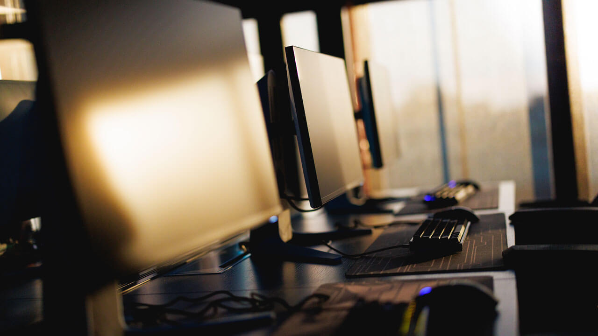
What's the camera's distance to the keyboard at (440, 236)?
Approximately 1.4 m.
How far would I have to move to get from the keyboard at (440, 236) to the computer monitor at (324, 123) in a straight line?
Approximately 0.3 m.
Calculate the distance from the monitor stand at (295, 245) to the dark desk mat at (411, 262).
Approximately 0.3 m.
